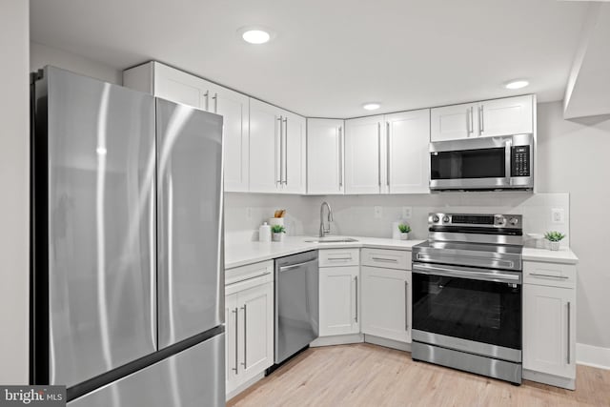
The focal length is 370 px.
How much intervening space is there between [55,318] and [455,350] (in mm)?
2760

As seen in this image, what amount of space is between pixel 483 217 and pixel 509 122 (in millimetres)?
857

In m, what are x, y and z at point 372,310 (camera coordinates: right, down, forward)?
(0.61, 0.97, 3.38)

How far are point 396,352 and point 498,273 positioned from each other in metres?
1.14

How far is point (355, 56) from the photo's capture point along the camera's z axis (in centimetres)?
223

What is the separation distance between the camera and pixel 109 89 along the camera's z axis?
1356 mm

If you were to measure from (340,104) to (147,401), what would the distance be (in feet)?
8.75

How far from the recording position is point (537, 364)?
2.68 m

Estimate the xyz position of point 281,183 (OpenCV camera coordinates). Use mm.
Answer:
(-219, -187, 3467)

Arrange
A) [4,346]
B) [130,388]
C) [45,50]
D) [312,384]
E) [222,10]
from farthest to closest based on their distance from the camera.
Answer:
[312,384] > [45,50] > [222,10] > [130,388] > [4,346]

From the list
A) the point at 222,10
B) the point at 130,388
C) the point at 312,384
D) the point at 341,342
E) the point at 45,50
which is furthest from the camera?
the point at 341,342

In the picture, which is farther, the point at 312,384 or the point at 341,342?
the point at 341,342

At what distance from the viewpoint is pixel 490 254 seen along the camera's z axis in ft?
9.17

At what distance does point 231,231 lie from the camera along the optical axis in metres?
3.27

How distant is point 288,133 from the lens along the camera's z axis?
140 inches

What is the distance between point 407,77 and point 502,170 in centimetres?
117

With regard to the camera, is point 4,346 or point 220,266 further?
point 220,266

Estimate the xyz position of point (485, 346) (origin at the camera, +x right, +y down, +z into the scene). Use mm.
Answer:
(1370, 1084, 2807)

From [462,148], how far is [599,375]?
2062 mm

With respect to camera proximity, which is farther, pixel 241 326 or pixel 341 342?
pixel 341 342

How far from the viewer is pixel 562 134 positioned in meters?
3.16

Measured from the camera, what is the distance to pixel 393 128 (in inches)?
142

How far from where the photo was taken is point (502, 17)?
1744mm
